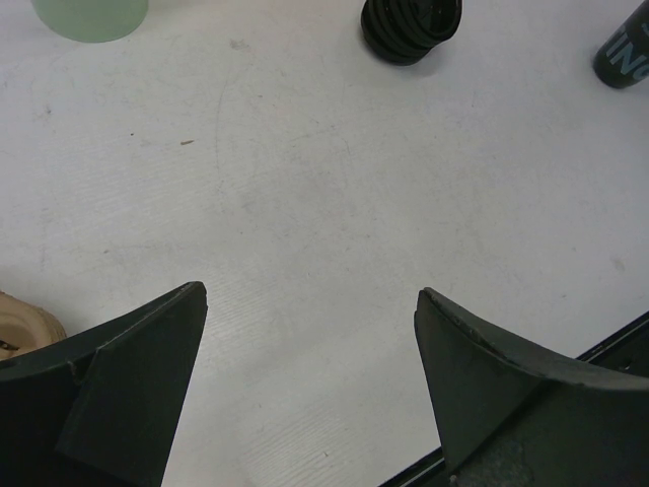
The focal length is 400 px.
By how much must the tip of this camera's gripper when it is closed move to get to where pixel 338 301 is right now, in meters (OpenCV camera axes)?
(0.019, 0.031, 0.210)

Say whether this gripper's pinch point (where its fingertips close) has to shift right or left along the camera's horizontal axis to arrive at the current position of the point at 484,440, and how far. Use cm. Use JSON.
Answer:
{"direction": "right", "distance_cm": 4.0}

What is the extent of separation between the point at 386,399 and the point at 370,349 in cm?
4.4

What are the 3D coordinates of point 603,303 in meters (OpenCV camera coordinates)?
(0.298, 0.059, 0.417)

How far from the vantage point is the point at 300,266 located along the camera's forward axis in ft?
1.186

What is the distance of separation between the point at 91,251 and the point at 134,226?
39 millimetres

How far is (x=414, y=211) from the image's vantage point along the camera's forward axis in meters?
0.402

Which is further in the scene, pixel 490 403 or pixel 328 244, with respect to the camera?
pixel 328 244

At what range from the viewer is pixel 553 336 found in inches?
15.50

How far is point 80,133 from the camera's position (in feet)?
1.166

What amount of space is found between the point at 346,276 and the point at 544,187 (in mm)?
258

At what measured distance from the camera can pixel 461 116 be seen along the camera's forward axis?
0.450 metres

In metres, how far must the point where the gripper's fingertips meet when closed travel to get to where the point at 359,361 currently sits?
0.218

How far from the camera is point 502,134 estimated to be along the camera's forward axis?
17.91 inches

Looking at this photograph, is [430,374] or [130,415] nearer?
[130,415]

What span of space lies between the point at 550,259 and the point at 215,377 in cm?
35.4

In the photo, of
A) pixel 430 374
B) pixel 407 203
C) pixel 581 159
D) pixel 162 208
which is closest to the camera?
pixel 430 374

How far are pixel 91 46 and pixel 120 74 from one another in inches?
1.62

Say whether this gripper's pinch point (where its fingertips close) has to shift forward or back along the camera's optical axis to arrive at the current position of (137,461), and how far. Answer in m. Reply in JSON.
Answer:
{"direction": "back", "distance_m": 0.052}

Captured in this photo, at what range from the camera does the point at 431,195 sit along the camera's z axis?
1.350 feet

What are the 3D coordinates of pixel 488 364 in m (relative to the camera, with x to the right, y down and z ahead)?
(0.035, 0.024, 0.083)

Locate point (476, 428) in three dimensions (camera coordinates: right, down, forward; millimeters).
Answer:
(35, 41, 89)

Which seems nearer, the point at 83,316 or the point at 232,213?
the point at 83,316

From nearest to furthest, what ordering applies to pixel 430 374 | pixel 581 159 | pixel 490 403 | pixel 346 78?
1. pixel 490 403
2. pixel 430 374
3. pixel 346 78
4. pixel 581 159

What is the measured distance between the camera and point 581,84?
0.506 m

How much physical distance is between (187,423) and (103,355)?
0.259m

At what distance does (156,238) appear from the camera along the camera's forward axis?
34.2cm
